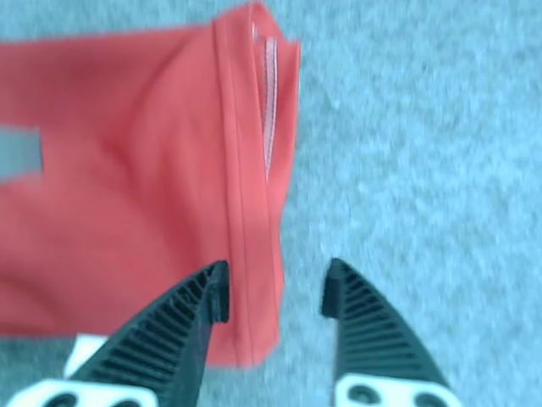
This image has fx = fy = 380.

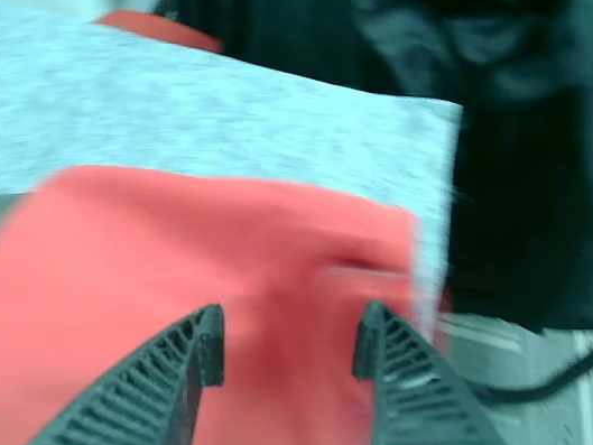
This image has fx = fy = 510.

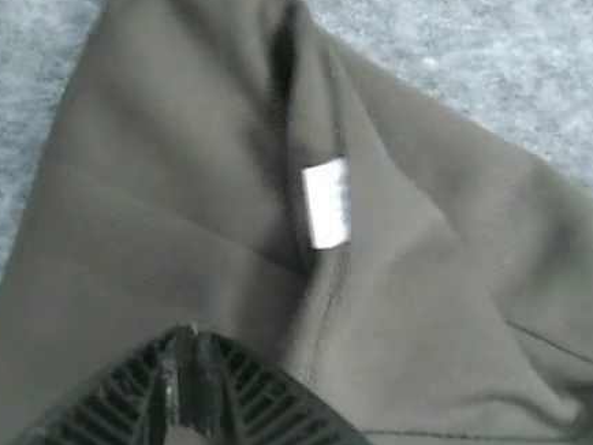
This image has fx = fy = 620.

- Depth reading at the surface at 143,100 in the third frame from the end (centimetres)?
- Approx. 17.5 centimetres.
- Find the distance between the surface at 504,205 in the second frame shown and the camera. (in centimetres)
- Approx. 48.4 centimetres.
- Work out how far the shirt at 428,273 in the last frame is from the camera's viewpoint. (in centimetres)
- Approx. 14.7 centimetres.
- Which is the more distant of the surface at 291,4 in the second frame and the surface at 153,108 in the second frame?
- The surface at 291,4 in the second frame.
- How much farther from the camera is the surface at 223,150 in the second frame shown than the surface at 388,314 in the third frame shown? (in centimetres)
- 16.9 centimetres.
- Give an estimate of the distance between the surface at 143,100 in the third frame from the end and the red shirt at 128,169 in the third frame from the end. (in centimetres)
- Approx. 3.2 centimetres.
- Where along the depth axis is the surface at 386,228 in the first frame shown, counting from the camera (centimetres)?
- Approx. 19.3 centimetres.
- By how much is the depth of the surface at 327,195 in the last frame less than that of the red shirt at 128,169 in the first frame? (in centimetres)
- 3.2 centimetres.
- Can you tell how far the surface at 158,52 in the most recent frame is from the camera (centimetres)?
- Approx. 14.5 centimetres.
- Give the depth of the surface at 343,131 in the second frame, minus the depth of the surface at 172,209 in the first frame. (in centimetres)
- 16.8 centimetres.
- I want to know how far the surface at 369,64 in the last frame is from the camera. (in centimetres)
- Approx. 15.7 centimetres.
